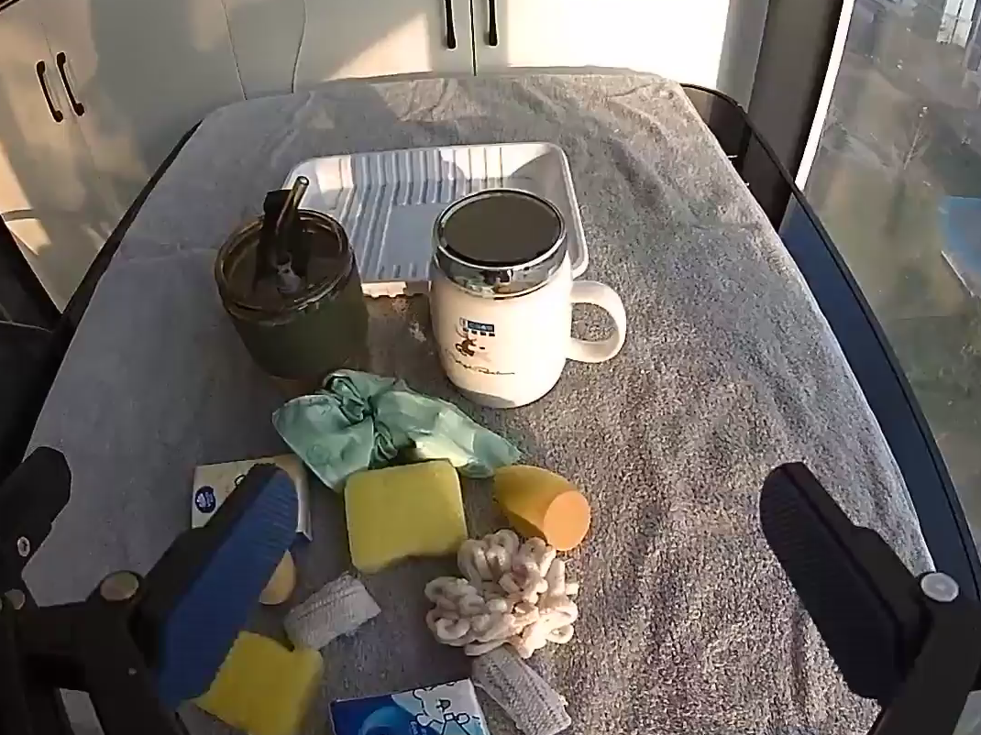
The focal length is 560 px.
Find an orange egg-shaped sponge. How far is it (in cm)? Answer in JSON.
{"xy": [543, 504], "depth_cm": 28.7}
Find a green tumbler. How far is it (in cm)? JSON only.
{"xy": [292, 303], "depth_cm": 29.5}
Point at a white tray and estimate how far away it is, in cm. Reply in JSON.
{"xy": [379, 193], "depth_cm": 54.1}
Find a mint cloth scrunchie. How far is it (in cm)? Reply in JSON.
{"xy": [379, 418], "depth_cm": 31.8}
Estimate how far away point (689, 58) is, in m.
0.816
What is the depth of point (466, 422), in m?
0.341
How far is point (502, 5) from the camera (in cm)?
73.8
